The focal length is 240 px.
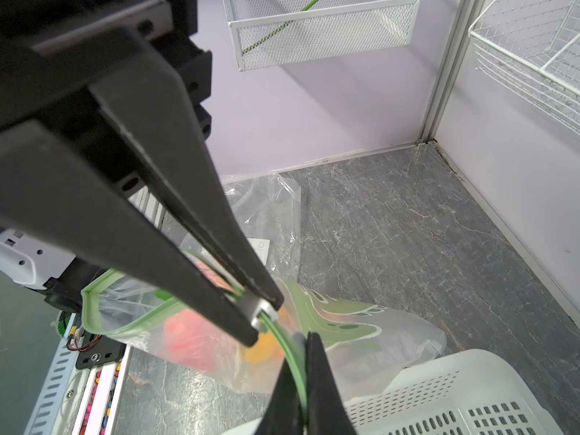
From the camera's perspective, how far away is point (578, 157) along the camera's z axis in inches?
13.50

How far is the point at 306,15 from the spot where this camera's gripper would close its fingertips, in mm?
371

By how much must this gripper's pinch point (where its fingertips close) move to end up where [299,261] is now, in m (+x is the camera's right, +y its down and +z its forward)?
(0.015, 0.031, 0.385)

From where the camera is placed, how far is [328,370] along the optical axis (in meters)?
0.07

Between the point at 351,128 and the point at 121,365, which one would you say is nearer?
the point at 121,365

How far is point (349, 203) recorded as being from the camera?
1.801ft

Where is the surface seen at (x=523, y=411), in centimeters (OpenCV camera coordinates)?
(24.1, 18.7, 24.3)

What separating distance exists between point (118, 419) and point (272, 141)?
1.845 feet

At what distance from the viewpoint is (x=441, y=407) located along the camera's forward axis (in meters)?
0.32

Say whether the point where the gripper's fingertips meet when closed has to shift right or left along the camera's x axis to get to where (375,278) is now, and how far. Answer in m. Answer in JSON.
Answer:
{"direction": "right", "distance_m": 0.151}

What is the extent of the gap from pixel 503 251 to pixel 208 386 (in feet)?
1.83

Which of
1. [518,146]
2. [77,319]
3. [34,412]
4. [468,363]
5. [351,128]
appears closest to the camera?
[468,363]

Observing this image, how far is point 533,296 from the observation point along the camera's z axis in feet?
1.28

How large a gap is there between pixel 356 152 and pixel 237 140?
32.4 centimetres

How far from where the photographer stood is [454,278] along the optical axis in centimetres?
42.3

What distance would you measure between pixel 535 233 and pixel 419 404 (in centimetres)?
36.6

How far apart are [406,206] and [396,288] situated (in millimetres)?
186

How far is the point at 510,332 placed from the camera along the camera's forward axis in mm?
366

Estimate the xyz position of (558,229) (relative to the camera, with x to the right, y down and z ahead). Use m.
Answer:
(0.452, 0.019, 0.388)

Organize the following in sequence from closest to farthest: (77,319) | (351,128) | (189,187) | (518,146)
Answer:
(189,187) → (518,146) → (77,319) → (351,128)

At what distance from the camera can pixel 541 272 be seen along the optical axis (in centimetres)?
41.1

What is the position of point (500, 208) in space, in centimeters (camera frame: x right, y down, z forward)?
(44.2, -1.7, 48.9)

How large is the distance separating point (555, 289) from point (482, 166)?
0.26 metres

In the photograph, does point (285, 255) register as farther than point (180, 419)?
Yes

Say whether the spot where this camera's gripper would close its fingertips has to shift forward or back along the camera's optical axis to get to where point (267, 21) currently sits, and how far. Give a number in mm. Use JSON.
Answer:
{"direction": "forward", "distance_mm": 217}

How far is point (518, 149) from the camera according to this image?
43.3cm

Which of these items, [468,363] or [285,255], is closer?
[468,363]
